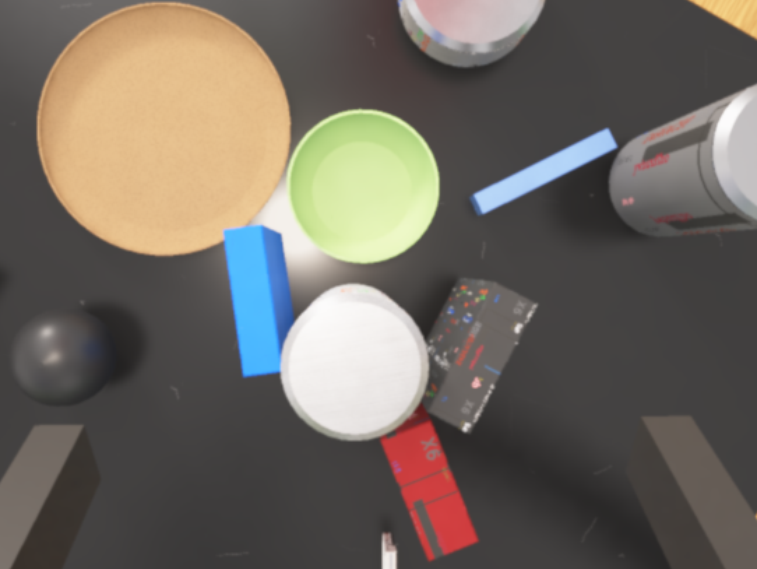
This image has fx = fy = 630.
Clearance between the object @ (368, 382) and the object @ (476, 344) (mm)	9 mm
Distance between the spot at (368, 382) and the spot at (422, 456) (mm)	82 mm
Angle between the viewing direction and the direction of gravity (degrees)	3°
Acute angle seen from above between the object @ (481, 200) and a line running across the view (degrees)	26°
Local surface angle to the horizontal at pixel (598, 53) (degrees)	0°
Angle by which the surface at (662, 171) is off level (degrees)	90°
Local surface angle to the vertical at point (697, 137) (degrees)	0°
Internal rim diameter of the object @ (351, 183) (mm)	85 mm
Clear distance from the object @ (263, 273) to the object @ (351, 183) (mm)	12 mm
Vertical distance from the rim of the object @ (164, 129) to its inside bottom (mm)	9 mm
